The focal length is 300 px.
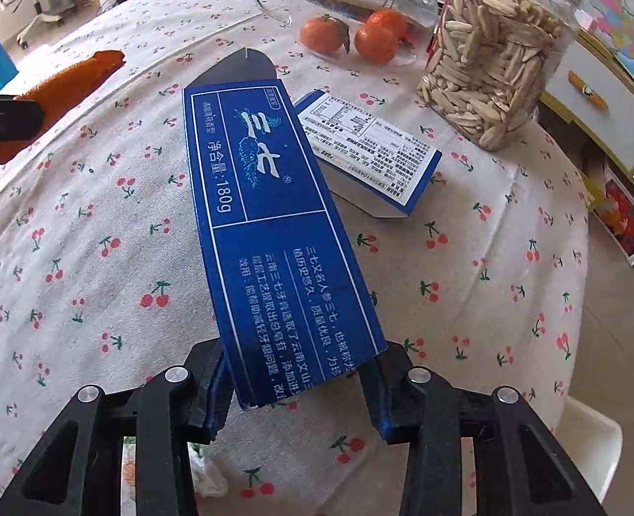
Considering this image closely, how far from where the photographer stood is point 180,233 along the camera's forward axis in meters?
0.152

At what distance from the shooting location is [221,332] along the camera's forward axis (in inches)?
2.96

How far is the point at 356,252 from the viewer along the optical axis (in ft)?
0.513

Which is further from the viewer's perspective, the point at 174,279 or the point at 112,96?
the point at 112,96

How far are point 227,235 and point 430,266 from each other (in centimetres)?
11.4

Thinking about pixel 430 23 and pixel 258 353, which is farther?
pixel 430 23

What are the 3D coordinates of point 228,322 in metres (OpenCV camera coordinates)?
(-0.023, 0.017, 0.076)

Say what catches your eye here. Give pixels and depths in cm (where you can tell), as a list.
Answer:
- crumpled white tissue [209,474]: 9.6 cm
- peel [68,79]: 9.0 cm
- white chair [592,440]
- long blue carton [271,237]: 8.4 cm

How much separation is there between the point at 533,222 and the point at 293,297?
0.192 m

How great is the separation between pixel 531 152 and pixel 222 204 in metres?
0.260

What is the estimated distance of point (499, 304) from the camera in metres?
0.151

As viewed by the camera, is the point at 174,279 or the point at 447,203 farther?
the point at 447,203

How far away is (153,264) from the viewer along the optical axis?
14.4 cm

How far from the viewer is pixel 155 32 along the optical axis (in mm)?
244

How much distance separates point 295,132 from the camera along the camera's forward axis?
0.099 m

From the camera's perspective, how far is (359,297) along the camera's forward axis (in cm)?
8.4

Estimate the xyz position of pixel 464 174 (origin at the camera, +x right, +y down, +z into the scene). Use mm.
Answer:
(102, -56, 186)

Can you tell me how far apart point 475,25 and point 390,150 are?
11.1cm
